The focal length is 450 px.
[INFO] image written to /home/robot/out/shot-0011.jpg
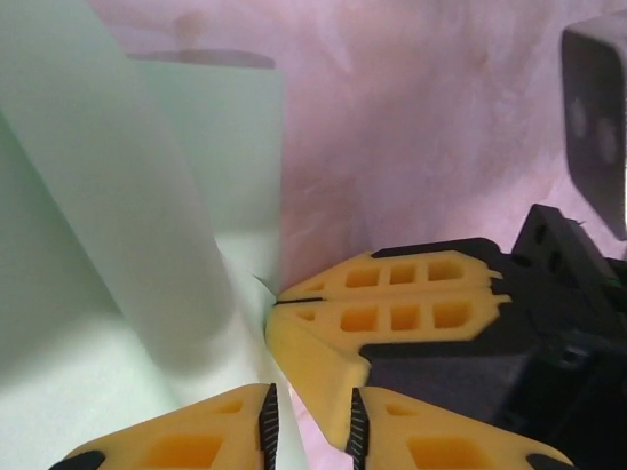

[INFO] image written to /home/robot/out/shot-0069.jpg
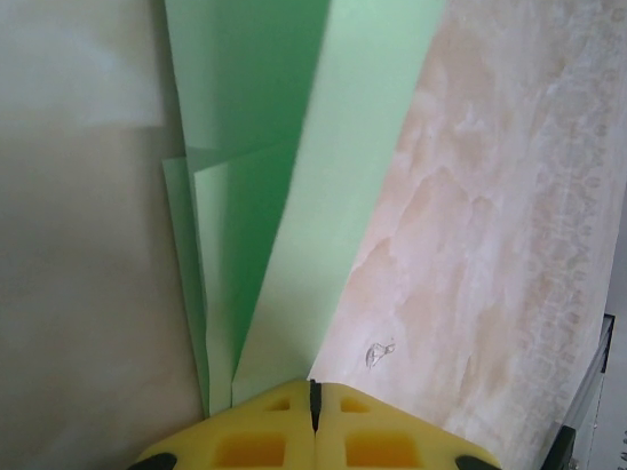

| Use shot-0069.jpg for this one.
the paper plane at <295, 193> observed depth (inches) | 3 |
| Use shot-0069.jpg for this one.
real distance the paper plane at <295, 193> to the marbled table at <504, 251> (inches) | 6 |
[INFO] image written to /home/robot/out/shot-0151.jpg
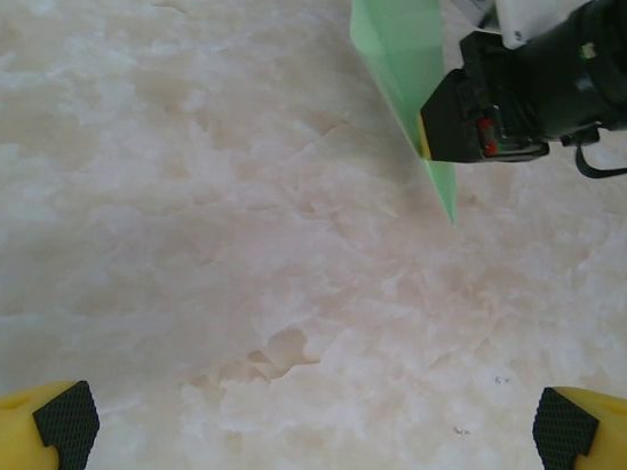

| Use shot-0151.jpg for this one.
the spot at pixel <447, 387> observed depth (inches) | 12 |
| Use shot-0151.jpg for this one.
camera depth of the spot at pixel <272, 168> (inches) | 14 |
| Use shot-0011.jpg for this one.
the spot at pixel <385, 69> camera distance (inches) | 6 |
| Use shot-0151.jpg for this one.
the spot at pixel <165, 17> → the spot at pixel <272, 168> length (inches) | 7 |
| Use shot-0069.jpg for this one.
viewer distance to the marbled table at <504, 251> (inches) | 7 |
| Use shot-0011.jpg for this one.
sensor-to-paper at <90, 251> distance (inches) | 4 |
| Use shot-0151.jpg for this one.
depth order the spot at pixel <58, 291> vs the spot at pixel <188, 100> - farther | spot at pixel <188, 100> |
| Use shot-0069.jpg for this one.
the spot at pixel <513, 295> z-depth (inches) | 8 |
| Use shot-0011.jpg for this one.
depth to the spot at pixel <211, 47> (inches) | 4 |
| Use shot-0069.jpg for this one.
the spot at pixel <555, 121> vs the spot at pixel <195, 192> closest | spot at pixel <195, 192> |
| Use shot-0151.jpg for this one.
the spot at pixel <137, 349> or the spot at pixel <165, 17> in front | spot at pixel <137, 349> |
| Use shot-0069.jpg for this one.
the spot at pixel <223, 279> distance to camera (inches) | 3 |
